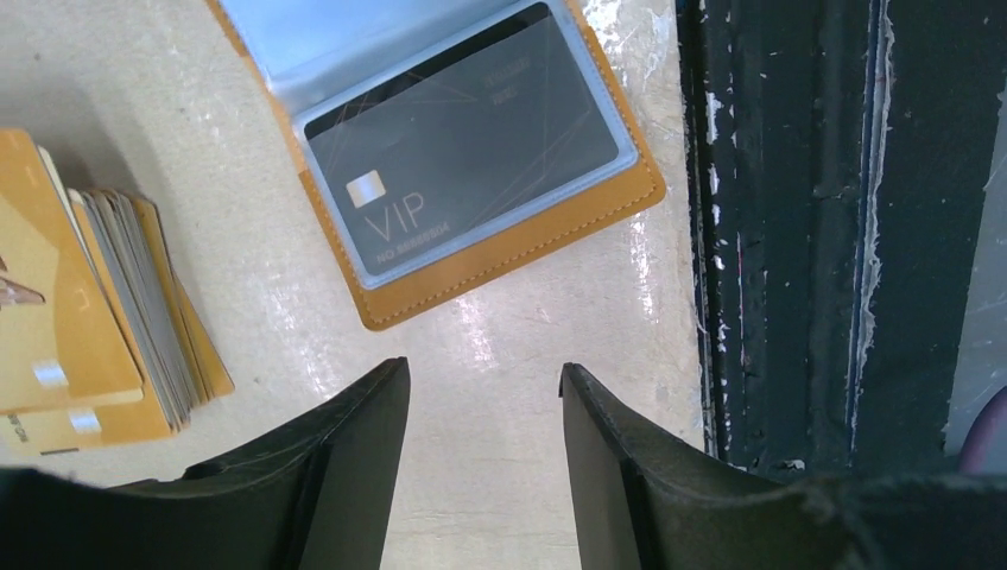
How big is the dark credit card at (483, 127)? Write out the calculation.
True size ≈ 8.5 cm
Edges: (335, 202), (582, 78)
Size in pixels = √((582 − 335)² + (202 − 78)²) = 276 px
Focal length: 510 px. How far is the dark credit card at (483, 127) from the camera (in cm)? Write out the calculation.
Distance = focal length × true size ÷ size in pixels = 510 × 8.5 ÷ 276 = 15.7 cm
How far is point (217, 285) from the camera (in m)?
0.191
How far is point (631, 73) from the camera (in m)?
0.179
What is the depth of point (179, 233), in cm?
18.3
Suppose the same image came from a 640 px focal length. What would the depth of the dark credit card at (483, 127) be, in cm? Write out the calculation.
Distance = focal length × true size ÷ size in pixels = 640 × 8.5 ÷ 276 = 19.7 cm
